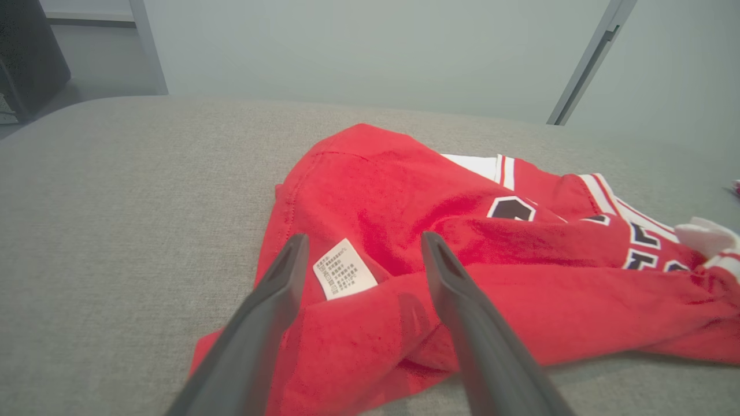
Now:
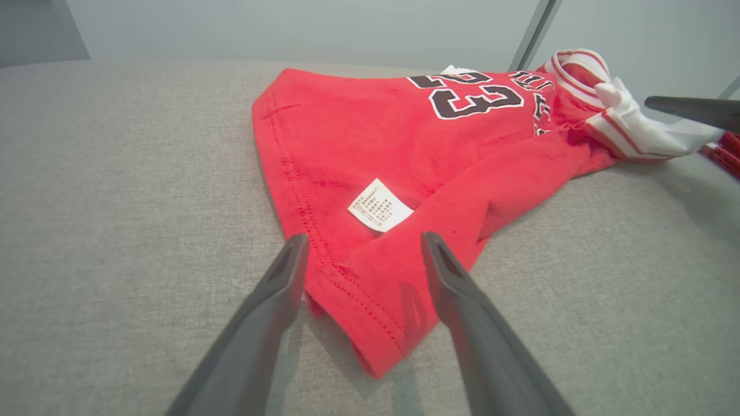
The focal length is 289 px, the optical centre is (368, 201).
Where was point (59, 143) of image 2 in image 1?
[154, 173]
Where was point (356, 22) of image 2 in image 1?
[403, 67]
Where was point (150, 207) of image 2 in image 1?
[230, 238]
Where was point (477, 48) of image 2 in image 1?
[519, 93]
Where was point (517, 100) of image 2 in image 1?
moved
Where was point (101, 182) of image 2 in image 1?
[189, 212]
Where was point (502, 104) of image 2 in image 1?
moved
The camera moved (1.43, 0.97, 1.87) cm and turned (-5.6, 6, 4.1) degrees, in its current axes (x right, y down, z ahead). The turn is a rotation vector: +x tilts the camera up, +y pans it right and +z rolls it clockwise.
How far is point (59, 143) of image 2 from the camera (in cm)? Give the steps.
In image 1: (154, 173)
Lens distortion: too large to triangulate
Depth by eye ≈ 18.1 cm
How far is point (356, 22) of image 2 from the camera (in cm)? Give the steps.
In image 1: (403, 67)
Lens distortion: small
With the camera's turn undone = (403, 67) rotated by (5.6, -6, -4.1) degrees = (362, 31)
Shift in y = 31 - 22 = 9 px, too small to triangulate
Depth by eye ≈ 59.6 cm
